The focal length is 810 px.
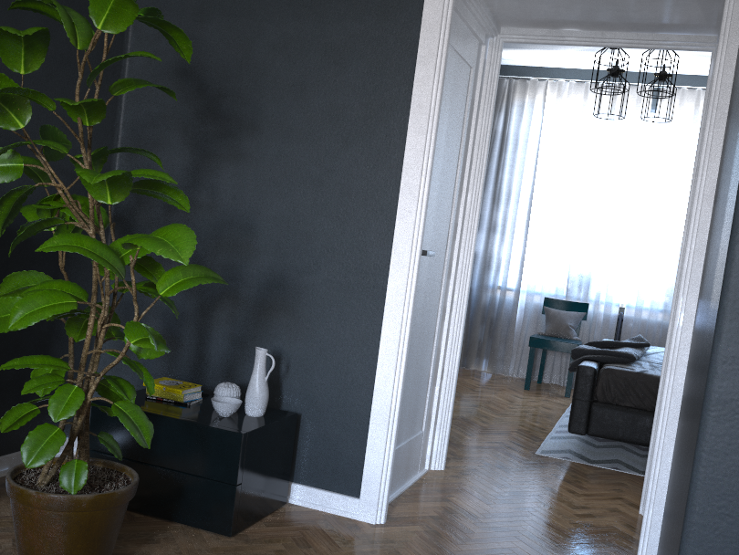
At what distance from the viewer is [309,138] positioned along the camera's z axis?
3.34 metres

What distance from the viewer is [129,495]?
95.0 inches

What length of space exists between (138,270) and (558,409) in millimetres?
4395

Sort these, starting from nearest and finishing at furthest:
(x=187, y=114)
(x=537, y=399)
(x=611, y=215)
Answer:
(x=187, y=114) → (x=537, y=399) → (x=611, y=215)

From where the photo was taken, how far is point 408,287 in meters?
3.17

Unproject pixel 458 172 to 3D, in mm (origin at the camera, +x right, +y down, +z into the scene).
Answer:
(425, -503, 3876)

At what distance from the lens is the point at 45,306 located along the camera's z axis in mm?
2245

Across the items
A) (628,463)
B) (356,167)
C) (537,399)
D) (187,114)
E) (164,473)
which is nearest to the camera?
(164,473)

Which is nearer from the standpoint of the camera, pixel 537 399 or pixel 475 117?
pixel 475 117

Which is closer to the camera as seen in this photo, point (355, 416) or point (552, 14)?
point (355, 416)

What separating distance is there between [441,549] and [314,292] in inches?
44.5

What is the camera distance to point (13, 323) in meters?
2.21

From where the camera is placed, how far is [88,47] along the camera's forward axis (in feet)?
7.88

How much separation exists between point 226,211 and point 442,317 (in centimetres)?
118

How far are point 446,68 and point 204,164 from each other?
1.11 m

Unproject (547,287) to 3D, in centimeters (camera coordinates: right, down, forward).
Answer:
(165, 10, 746)

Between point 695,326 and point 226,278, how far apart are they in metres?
1.89

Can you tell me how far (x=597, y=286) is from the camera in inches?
287

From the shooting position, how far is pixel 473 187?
404cm

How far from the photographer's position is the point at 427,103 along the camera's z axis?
10.3 ft

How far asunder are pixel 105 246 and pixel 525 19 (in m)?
2.38

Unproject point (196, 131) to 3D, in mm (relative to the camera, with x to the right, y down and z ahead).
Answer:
(-745, -627, 3524)
